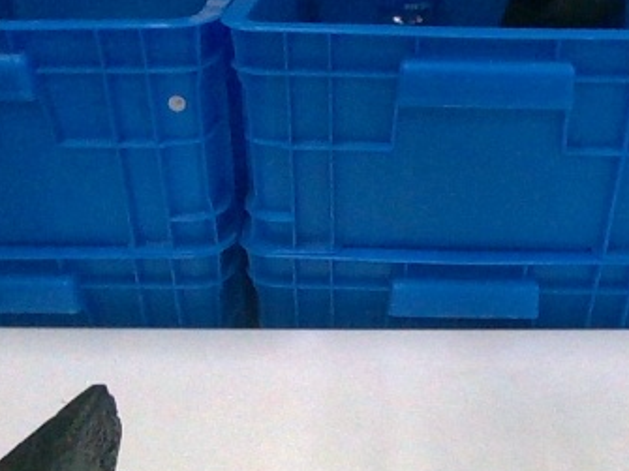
Q1. From the point at (395, 115), how far is the blue crates located at (477, 113)? Answer in millimetres. Leave out the unit.
A1. 51

Q2. Say whether the blue crates located at (477, 113) is located less than 1100 mm from the camera that shot this. (Y/N)
A2. Y

Q3. How much more distant than the point at (365, 229) is the point at (370, 2)? Answer in millimetres. Leave out the unit.
A3. 311

Q4. I'd like the distance from the camera to the point at (524, 149). Answer in millimetres. Leave out the unit.
A4. 477

Q5. Quick one: depth of the point at (395, 115)? Answer in millimetres. Leave out the unit.
A5. 469

